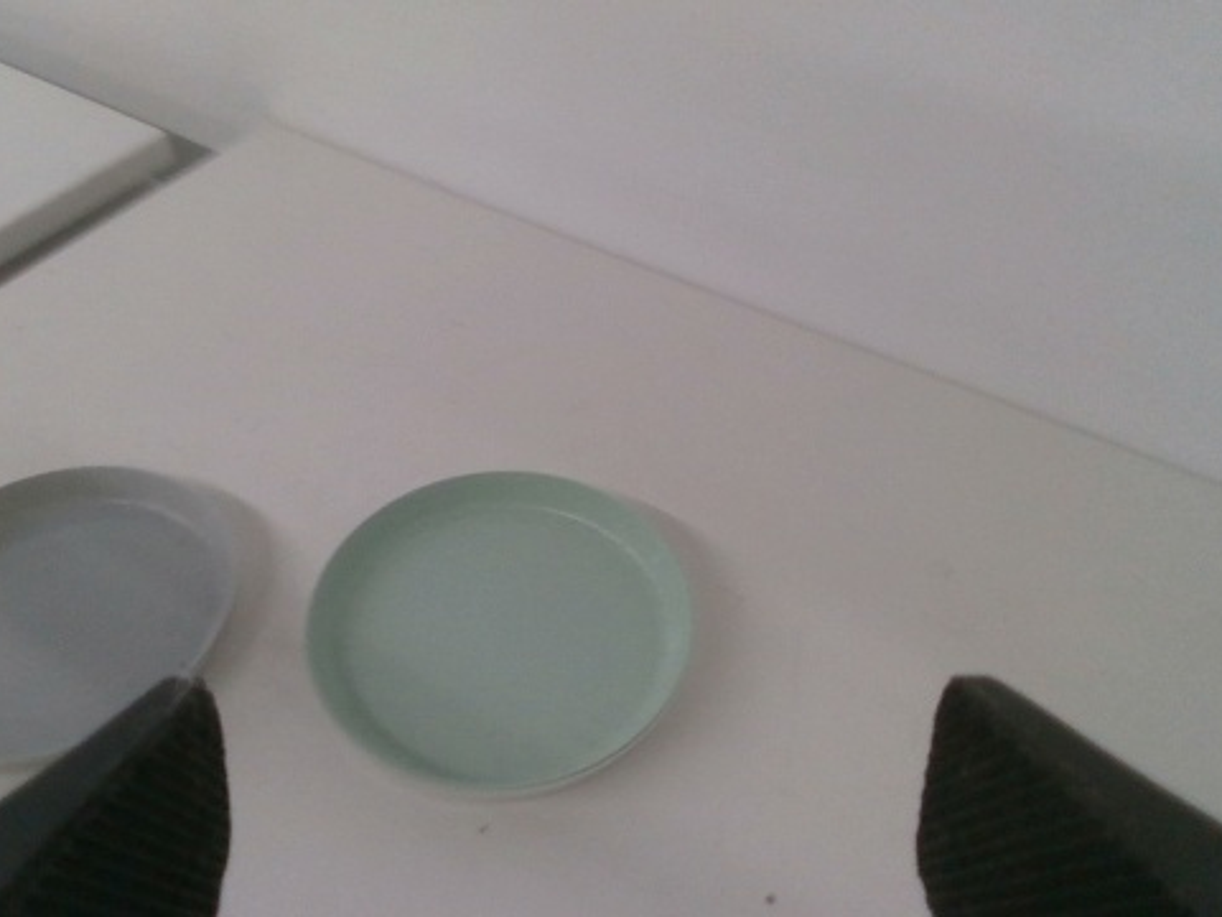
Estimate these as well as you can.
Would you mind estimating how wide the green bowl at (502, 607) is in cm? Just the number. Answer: 17.9
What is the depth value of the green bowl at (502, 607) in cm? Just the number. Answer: 57.1
